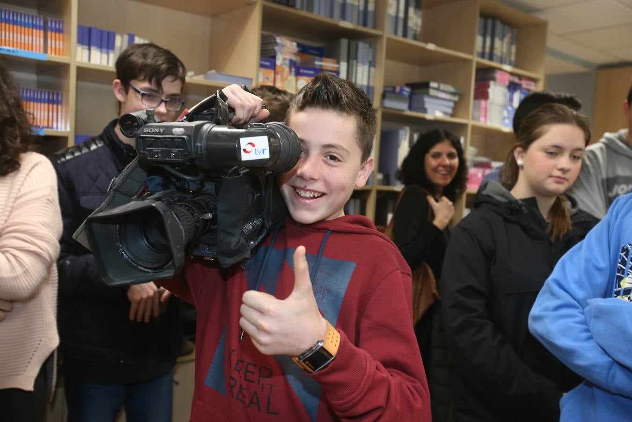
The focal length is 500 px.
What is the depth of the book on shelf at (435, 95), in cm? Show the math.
Edge pixels: (412, 90), (458, 98)
Actual size ≈ 32.8 cm
Apparent size = √((458 - 412)² + (98 - 90)²) = 47 px
Depth = focal length · actual size / apparent size = 500 · 32.8 / 47 = 348.9 cm
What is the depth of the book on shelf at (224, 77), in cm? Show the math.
Edge pixels: (203, 74), (252, 82)
Actual size ≈ 25.3 cm
Apparent size = √((252 - 203)² + (82 - 74)²) = 50 px
Depth = focal length · actual size / apparent size = 500 · 25.3 / 50 = 253.0 cm
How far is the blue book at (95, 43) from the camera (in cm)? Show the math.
Edge pixels: (95, 27), (94, 63)
Actual size ≈ 16.3 cm
Apparent size = √((95 - 94)² + (63 - 27)²) = 36 px
Depth = focal length · actual size / apparent size = 500 · 16.3 / 36 = 226.4 cm
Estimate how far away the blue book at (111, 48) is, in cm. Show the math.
Edge pixels: (111, 31), (110, 66)
Actual size ≈ 15.6 cm
Apparent size = √((111 - 110)² + (66 - 31)²) = 35 px
Depth = focal length · actual size / apparent size = 500 · 15.6 / 35 = 222.9 cm
